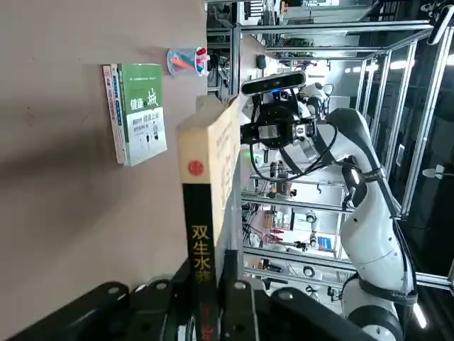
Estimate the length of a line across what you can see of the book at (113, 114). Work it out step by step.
Real span ≈ 22.5 cm
Edges: (106, 65), (121, 163)
Span in the image = √((121 − 106)² + (163 − 65)²) = 99 px
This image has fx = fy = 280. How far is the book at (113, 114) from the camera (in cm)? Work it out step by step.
Depth = focal length × real span ÷ span in the image = 280 × 22.5 ÷ 99 = 63.6 cm
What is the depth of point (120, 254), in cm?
73.2
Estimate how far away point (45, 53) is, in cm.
46.7
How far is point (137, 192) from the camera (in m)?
0.784
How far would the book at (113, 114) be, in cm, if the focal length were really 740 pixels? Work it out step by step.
Depth = focal length × real span ÷ span in the image = 740 × 22.5 ÷ 99 = 168.2 cm
